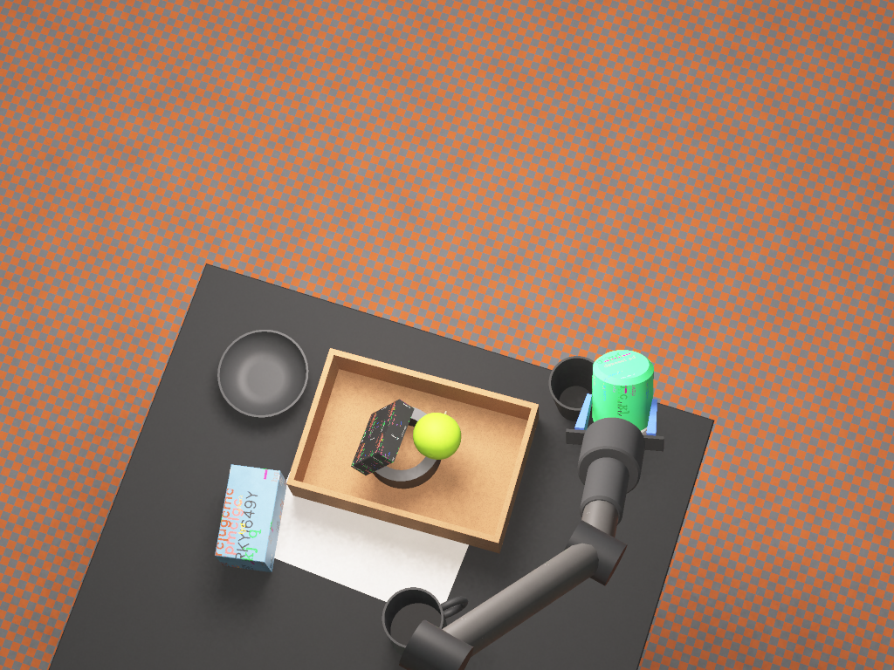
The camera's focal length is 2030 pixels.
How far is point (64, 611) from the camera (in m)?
3.420
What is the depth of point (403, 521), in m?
2.775
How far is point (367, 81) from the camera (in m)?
3.676
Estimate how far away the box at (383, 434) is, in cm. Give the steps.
Actual size ~ 10.9 cm
Edge pixels: (368, 474), (397, 399)
Size in pixels = sqrt((397 - 368)**2 + (474 - 399)**2) = 80 px
Depth = focal length * actual size / size in pixels = 2030 * 10.9 / 80 = 276.6 cm
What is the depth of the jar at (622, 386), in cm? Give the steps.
Actual size ~ 8.5 cm
Edge pixels: (622, 418), (623, 350)
Size in pixels = sqrt((623 - 622)**2 + (418 - 350)**2) = 68 px
Depth = focal length * actual size / size in pixels = 2030 * 8.5 / 68 = 253.8 cm
